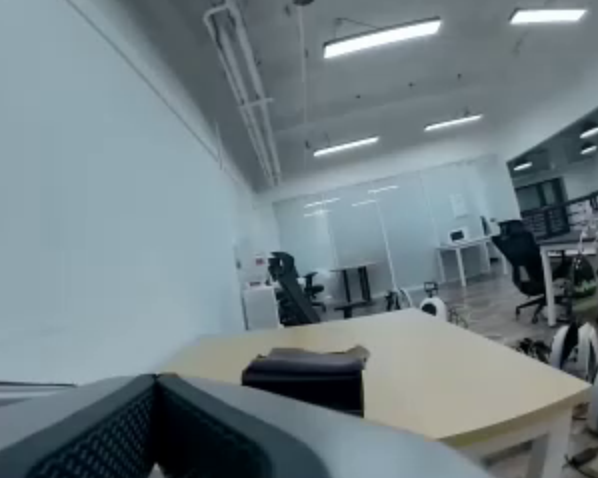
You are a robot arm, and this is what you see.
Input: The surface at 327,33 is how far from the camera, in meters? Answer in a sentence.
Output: Relative to the camera, the surface at 327,33 sits at a depth of 3.232 meters.
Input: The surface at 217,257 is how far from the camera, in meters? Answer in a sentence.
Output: Relative to the camera, the surface at 217,257 sits at a depth of 1.978 meters.
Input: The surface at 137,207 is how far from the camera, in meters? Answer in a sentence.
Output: Relative to the camera, the surface at 137,207 sits at a depth of 1.042 meters.
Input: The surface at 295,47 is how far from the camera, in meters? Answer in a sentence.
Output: Relative to the camera, the surface at 295,47 sits at a depth of 3.331 meters.
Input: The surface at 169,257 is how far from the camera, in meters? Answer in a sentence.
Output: Relative to the camera, the surface at 169,257 sits at a depth of 1.268 meters.
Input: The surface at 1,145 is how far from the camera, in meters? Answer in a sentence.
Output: Relative to the camera, the surface at 1,145 sits at a depth of 0.431 meters.
